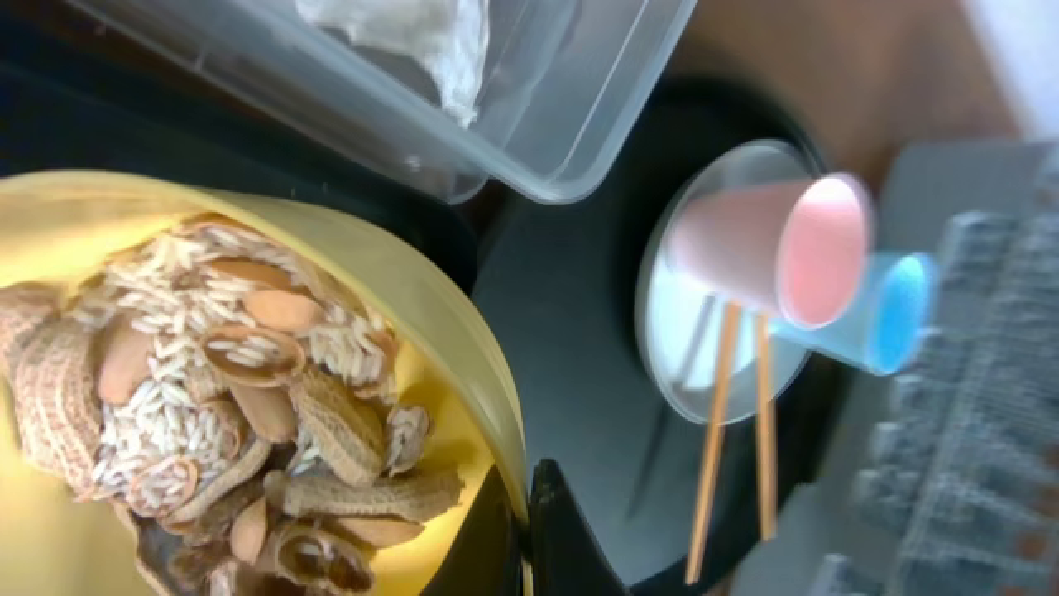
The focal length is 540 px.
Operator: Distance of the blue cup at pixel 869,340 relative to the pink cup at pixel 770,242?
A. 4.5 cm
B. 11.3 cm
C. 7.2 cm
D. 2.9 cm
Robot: B. 11.3 cm
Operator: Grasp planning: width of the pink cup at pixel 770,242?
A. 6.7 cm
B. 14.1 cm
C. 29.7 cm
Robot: A. 6.7 cm
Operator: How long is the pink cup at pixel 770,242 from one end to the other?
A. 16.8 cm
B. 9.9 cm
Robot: B. 9.9 cm
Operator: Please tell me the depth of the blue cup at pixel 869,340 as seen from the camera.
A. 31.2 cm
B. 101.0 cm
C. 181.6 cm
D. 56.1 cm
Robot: A. 31.2 cm
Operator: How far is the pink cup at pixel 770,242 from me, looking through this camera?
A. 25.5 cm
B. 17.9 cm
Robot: A. 25.5 cm
